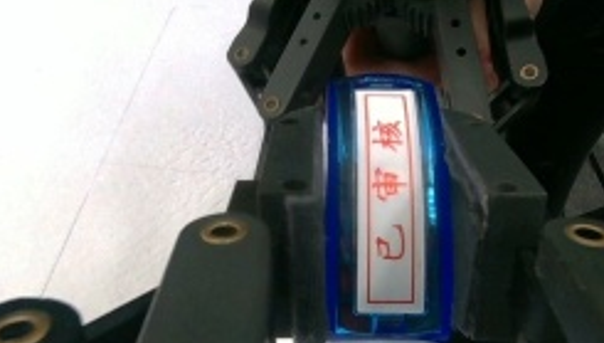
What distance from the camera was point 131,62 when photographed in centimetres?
40.9

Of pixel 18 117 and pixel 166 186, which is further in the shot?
pixel 18 117

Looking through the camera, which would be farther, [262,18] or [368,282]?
[262,18]

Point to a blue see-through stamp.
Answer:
(390,215)

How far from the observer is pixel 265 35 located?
181 millimetres

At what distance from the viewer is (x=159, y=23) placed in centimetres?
44.8

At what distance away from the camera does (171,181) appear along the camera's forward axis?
1.077 ft

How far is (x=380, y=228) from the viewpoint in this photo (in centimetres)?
9.5

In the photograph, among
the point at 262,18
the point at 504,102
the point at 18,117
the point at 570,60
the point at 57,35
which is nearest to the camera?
the point at 504,102

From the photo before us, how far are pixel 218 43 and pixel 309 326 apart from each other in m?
0.373

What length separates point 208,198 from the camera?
32.1 centimetres

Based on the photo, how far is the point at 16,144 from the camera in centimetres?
34.1

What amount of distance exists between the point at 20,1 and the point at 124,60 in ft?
0.388

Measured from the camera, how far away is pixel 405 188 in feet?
0.318

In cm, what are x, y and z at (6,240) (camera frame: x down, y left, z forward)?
(3.7, 15.6, 29.1)

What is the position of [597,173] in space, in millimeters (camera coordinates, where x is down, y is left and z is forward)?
(4, -577, 1002)

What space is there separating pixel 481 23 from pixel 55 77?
0.314 m

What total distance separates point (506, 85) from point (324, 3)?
65mm
